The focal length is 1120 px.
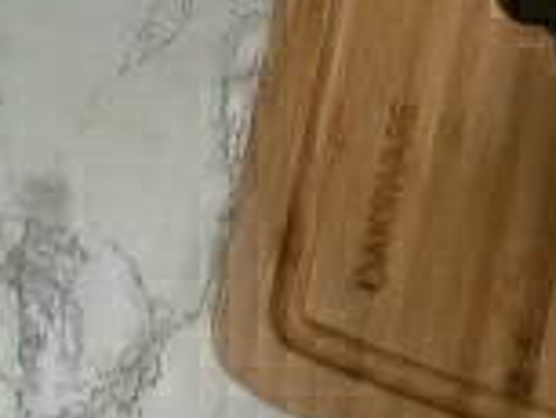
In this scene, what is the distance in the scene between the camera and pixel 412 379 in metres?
0.277

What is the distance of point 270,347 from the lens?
0.290m

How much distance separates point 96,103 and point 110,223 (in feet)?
0.120

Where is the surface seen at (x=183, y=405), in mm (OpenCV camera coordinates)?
(-26, 55, 316)

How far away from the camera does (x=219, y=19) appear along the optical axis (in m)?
0.330

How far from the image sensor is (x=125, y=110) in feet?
1.105

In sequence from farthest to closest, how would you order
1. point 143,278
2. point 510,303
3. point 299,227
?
1. point 143,278
2. point 299,227
3. point 510,303

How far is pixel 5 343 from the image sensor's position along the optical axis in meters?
0.338

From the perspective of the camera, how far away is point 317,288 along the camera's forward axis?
28.8 cm

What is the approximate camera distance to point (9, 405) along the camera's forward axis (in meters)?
0.335

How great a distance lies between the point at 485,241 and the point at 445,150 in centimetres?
2.6

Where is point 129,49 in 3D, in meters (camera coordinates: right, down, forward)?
(-0.043, -0.047, 0.339)

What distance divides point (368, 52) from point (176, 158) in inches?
2.69

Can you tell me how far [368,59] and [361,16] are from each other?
1.2cm

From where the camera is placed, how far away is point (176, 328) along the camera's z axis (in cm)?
32.1

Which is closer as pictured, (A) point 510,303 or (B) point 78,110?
(A) point 510,303

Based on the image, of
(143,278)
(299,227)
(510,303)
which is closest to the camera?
(510,303)

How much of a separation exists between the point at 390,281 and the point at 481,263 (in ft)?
0.078

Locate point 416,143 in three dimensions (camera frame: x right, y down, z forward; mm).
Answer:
(35, -17, 286)

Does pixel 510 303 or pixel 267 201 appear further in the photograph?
pixel 267 201

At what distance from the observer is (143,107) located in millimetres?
335

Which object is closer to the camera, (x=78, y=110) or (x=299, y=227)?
(x=299, y=227)

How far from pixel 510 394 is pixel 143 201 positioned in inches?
4.84
